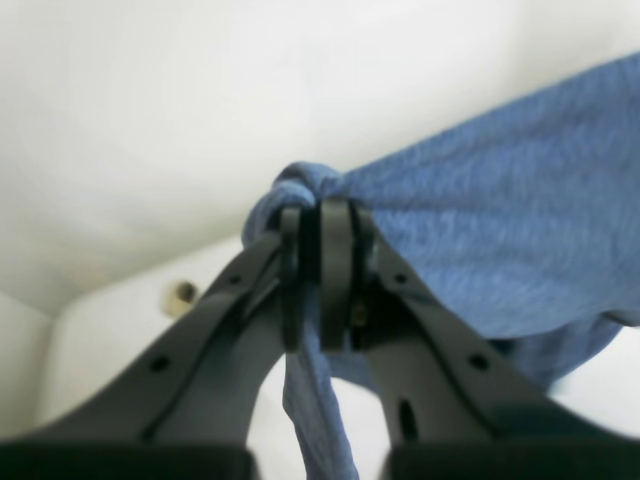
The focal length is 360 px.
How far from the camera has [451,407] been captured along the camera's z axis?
0.192ft

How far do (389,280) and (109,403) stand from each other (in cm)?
5.9

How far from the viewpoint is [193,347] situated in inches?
2.55

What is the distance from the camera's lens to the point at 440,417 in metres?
0.06

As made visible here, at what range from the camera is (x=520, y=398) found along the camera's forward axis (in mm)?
55

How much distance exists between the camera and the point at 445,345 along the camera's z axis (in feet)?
0.21

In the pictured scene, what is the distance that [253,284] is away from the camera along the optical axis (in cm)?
8.3

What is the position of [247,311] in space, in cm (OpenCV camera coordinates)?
(-1.6, 1.6, 7.9)

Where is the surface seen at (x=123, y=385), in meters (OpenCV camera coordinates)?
(-0.031, 0.023, 0.057)

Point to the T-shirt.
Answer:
(543, 201)

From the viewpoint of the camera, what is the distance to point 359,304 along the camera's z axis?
3.80 inches

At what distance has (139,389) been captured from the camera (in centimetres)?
5.7
